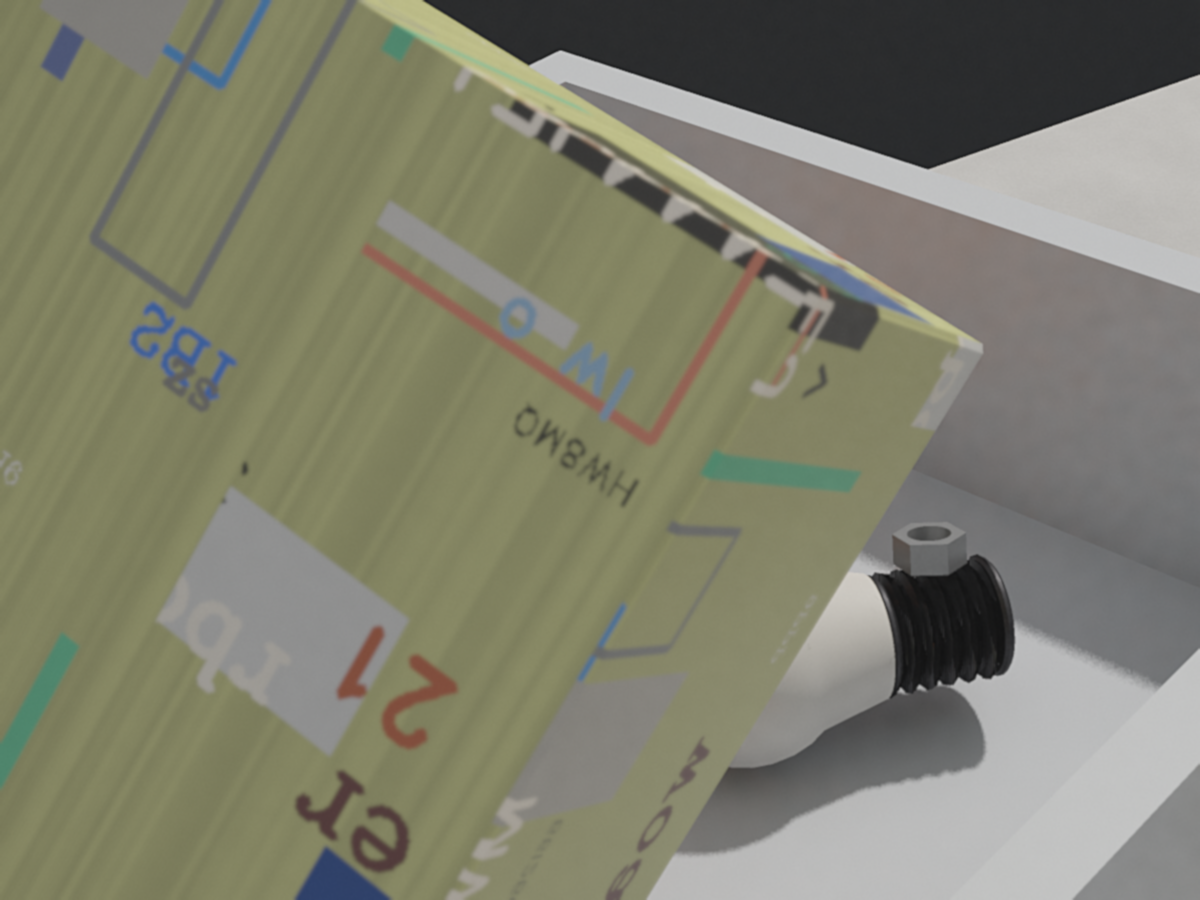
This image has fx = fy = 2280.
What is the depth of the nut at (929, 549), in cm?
46.8
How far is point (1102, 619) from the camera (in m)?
0.499
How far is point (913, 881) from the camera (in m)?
0.433
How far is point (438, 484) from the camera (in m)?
0.211
